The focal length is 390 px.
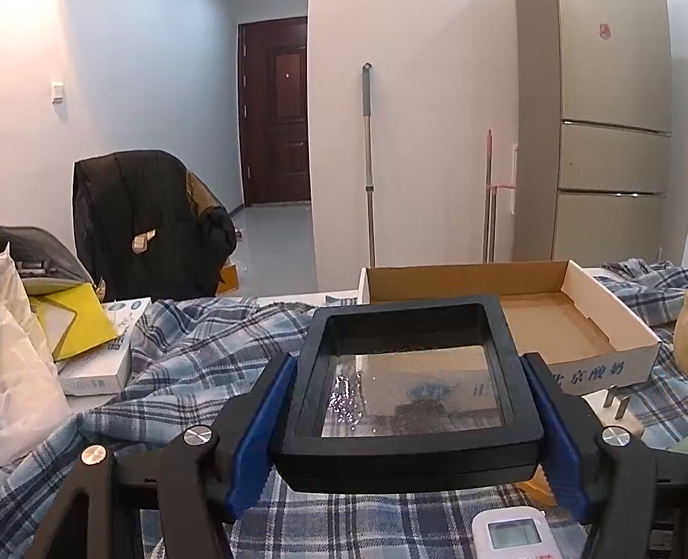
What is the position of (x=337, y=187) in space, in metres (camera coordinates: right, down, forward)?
(-0.033, -0.408, 1.710)

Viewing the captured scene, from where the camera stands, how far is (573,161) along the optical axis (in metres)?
1.128

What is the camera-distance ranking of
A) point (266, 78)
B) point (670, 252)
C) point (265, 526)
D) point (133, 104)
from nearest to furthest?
point (265, 526) → point (670, 252) → point (133, 104) → point (266, 78)

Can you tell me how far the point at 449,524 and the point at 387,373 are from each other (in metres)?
0.134

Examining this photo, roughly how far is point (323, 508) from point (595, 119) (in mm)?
1400

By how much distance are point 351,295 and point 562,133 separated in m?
1.080

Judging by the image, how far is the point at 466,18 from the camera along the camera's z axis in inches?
53.94

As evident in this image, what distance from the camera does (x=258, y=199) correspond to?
173.20 inches

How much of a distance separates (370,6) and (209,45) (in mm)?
2446

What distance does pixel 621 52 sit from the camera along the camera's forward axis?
935 millimetres

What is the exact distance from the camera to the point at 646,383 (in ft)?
0.819

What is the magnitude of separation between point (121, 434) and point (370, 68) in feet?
5.440

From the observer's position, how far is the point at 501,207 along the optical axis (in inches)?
65.71

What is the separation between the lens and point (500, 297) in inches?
15.96

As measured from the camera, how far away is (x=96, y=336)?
0.333 meters

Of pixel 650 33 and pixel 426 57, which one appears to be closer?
pixel 650 33

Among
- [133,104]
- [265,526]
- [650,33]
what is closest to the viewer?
[265,526]

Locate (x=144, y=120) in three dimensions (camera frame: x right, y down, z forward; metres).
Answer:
(-1.401, -1.032, 2.245)

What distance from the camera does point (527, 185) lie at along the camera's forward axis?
1473 millimetres

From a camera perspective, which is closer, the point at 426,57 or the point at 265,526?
the point at 265,526

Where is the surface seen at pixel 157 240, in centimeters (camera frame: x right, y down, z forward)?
(-67.8, -12.9, 128.8)

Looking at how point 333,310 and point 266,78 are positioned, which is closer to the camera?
point 333,310

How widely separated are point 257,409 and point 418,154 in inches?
66.05
